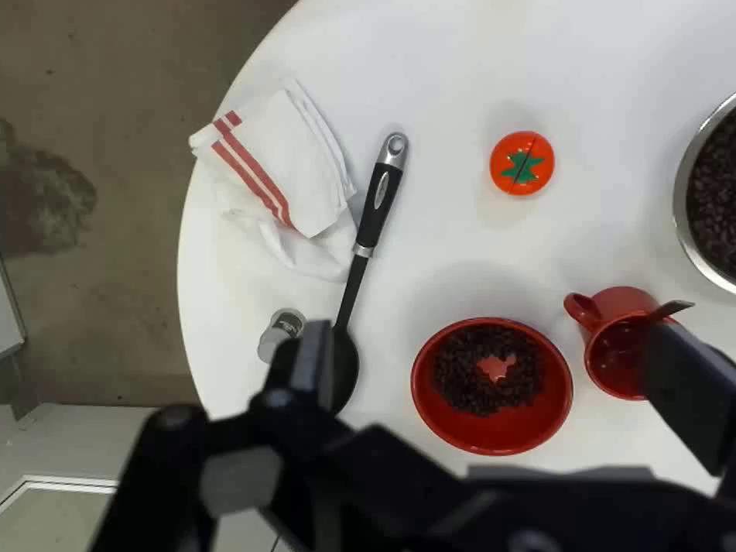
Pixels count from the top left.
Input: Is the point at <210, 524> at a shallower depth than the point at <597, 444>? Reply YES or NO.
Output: YES
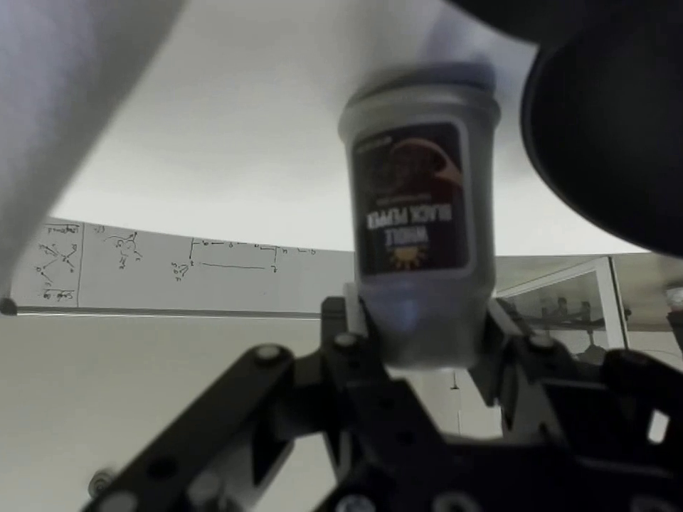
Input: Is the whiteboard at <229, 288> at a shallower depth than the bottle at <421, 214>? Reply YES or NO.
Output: NO
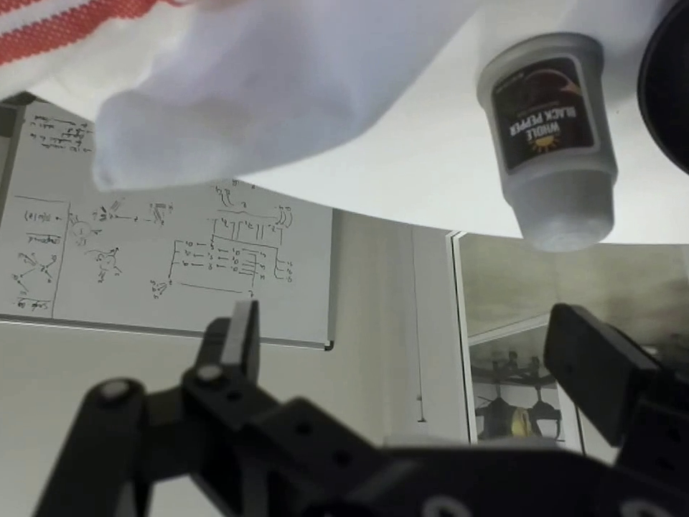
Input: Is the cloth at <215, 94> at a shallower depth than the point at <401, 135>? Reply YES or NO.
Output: YES
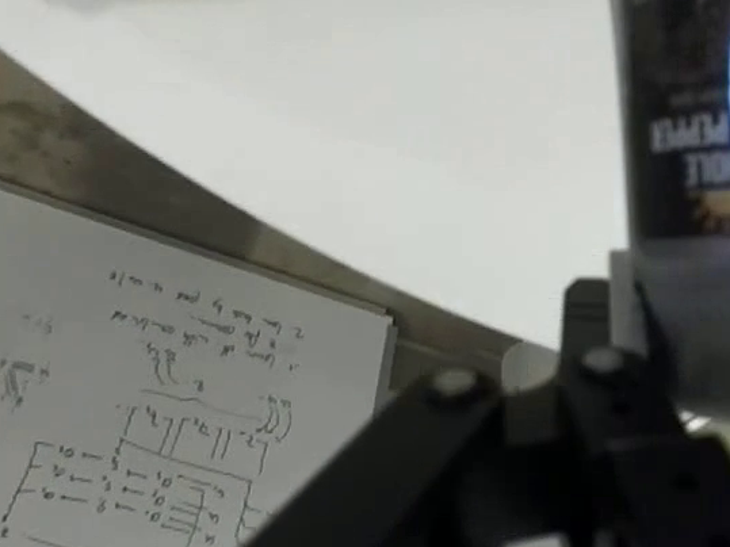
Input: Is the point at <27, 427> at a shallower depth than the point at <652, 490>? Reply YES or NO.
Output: NO
